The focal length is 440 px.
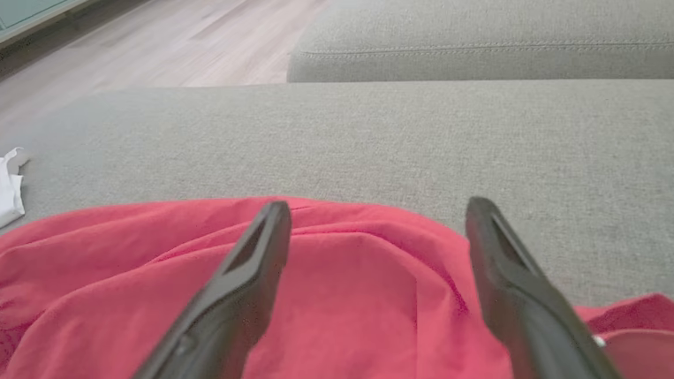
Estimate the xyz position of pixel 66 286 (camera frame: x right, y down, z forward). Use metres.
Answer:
(-0.126, 0.045, 0.212)

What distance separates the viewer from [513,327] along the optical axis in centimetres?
7.5

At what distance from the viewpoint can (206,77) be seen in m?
1.508

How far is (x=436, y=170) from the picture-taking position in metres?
0.260

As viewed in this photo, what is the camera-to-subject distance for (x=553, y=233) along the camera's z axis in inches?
7.98

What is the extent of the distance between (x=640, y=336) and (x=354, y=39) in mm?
516

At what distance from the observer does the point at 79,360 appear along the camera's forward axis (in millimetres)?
181

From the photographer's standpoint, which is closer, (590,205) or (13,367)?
(13,367)

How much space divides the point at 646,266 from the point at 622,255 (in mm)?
10

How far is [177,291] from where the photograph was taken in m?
0.186

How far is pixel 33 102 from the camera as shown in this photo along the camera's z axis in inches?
65.39

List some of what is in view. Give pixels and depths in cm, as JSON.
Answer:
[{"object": "shorts", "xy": [354, 321], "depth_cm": 17.3}]

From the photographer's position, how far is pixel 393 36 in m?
0.551

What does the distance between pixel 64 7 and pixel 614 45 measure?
2.466m

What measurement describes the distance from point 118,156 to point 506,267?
366mm

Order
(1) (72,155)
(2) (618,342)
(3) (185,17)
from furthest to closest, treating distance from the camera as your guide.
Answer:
1. (3) (185,17)
2. (1) (72,155)
3. (2) (618,342)

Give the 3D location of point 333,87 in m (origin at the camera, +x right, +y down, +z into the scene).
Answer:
(-0.003, -0.099, 0.421)

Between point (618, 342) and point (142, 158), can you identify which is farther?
point (142, 158)
